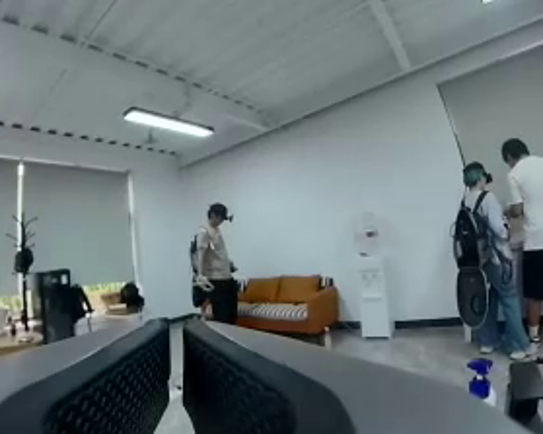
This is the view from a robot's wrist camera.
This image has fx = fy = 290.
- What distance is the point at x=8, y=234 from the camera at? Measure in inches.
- About 108.1 in.
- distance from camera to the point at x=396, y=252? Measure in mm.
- About 3333 mm.
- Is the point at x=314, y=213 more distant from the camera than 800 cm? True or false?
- False.
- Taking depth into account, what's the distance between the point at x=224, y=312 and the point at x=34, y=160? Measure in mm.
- About 3207 mm.
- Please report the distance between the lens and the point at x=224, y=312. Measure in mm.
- About 3406 mm.
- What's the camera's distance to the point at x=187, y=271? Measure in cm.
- About 486.5 cm.
